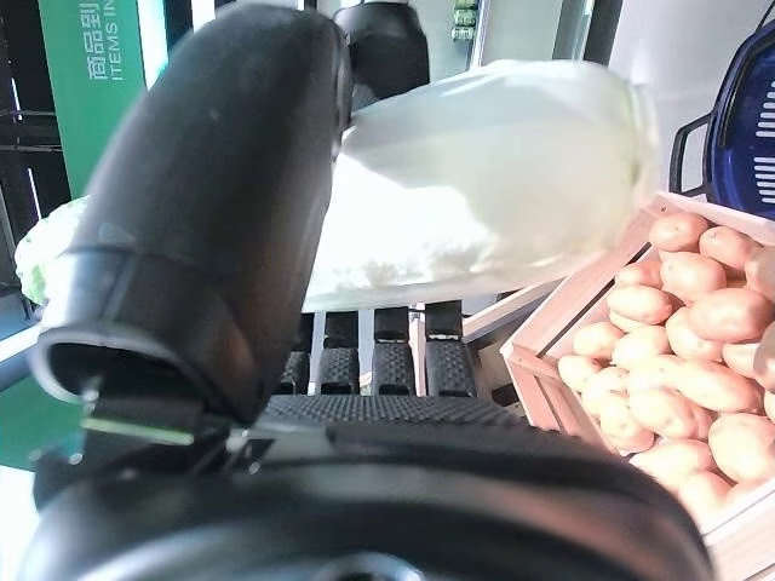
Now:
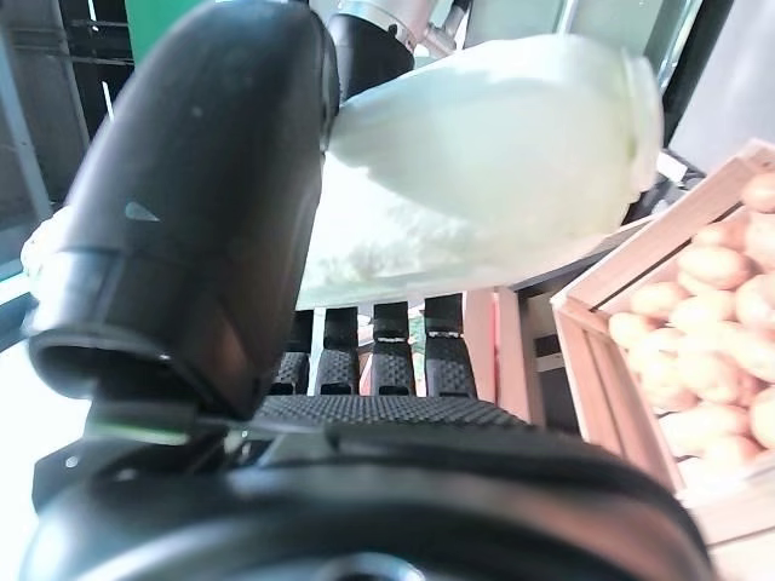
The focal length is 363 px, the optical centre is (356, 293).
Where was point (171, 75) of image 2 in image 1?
moved
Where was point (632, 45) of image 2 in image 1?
hidden
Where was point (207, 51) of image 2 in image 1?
moved
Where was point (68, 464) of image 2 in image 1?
on the gripper
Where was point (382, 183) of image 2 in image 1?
hidden
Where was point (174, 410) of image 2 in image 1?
on the gripper
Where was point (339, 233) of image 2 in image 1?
hidden
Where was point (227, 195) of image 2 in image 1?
on the gripper
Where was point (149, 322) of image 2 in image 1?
on the gripper
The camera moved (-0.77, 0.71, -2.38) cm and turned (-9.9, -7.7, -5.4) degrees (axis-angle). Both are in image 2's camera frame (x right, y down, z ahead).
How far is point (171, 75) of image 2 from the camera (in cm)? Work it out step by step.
Same point in image 1: it moved, so can't triangulate
Estimated depth ≈ 6.1 cm
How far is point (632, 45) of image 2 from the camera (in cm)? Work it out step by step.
Same point in image 1: hidden, so can't triangulate
Estimated depth ≈ 145.8 cm
